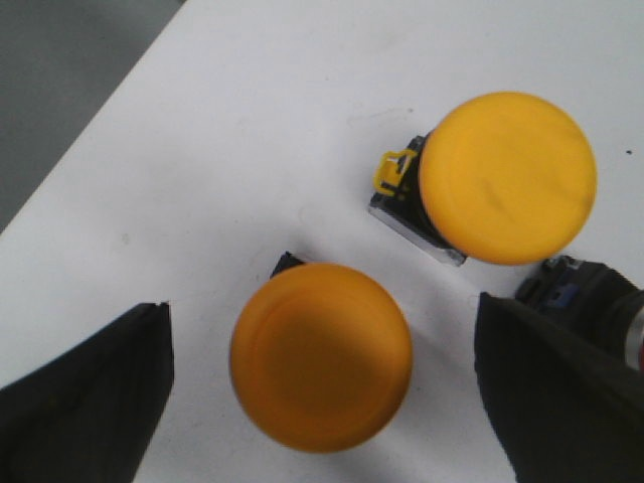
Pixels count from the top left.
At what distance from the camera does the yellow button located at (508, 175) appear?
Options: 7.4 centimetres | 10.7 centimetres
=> 10.7 centimetres
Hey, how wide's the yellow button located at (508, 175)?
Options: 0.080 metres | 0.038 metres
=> 0.038 metres
